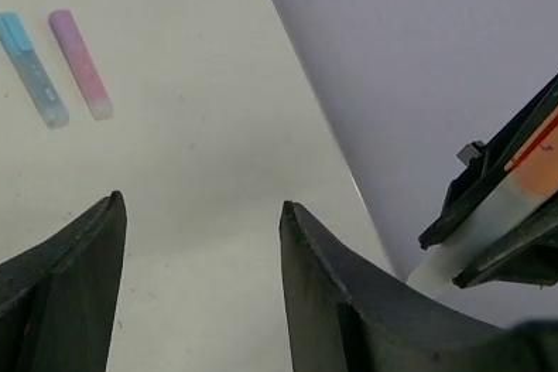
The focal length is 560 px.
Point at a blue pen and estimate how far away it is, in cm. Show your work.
Position in the image: (6, 23)
Endpoints: (0, 12), (62, 127)
Size in the image = √((62 − 0)² + (127 − 12)²) = 131 px
Actual size ≈ 12.0 cm
Depth = focal length × actual size ÷ size in the image = 560 × 12.0 ÷ 131 = 51.3 cm
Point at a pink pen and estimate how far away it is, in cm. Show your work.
Position in the image: (62, 23)
Endpoints: (56, 10), (106, 118)
Size in the image = √((106 − 56)² + (118 − 10)²) = 119 px
Actual size ≈ 12.0 cm
Depth = focal length × actual size ÷ size in the image = 560 × 12.0 ÷ 119 = 56.5 cm
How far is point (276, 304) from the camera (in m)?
0.607
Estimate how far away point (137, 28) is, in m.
0.649
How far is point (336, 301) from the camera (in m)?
0.083
